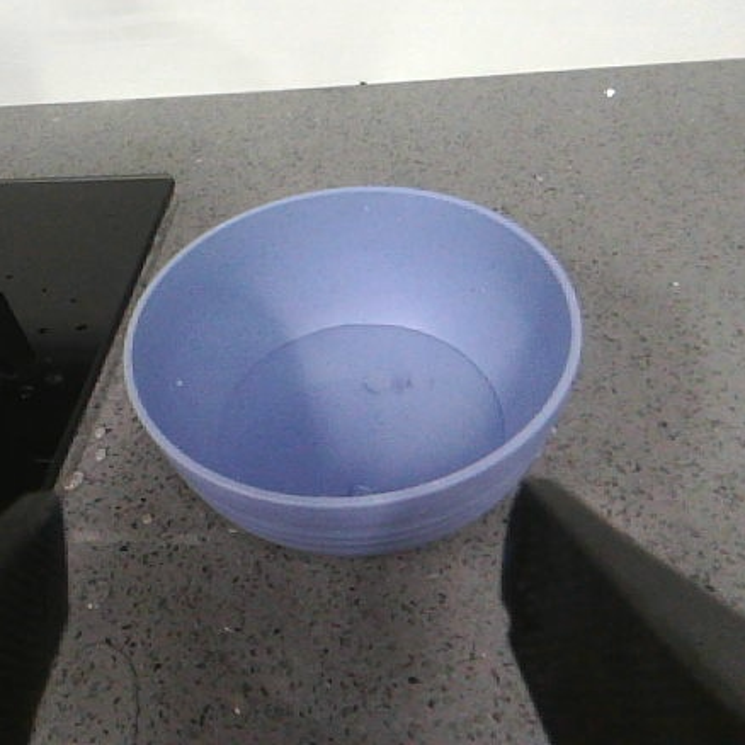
The camera sees the lighter blue bowl at a depth of 341 millimeters.
The width across the lighter blue bowl works out to 139 millimeters.
